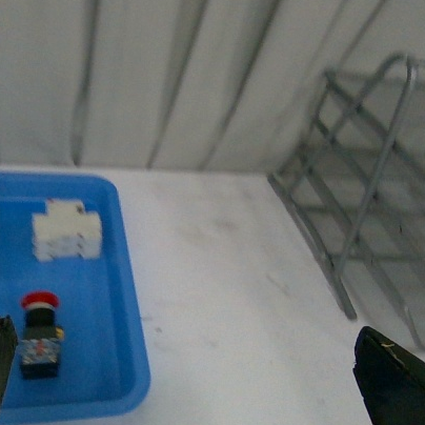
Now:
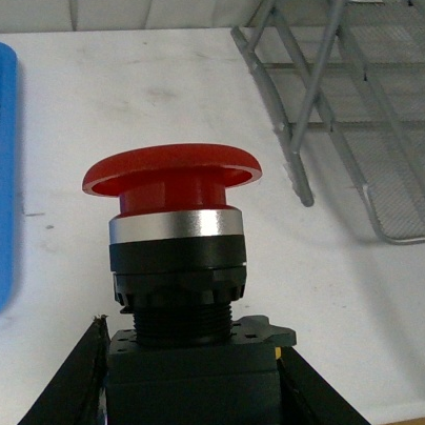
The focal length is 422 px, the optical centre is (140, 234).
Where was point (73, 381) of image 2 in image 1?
on the gripper
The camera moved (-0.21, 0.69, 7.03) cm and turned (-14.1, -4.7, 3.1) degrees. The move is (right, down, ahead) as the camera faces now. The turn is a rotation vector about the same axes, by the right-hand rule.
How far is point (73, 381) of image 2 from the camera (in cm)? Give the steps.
Same point in image 1: it moves with the camera, so can't triangulate
Depth ≈ 7.5 cm
